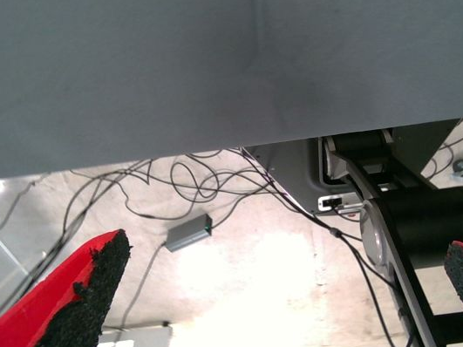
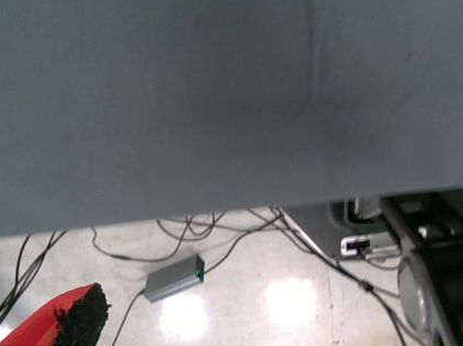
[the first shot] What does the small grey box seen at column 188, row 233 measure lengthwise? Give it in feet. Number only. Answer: 0.7
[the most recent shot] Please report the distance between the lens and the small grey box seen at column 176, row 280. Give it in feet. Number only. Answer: 4.5
